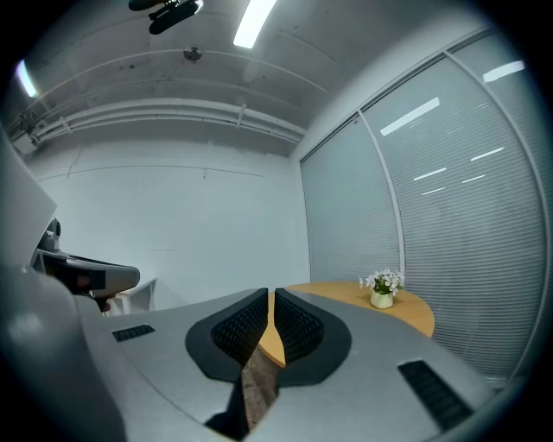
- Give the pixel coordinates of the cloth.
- I can't tell, because I don't see any cloth.
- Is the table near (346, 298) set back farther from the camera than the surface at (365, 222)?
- No
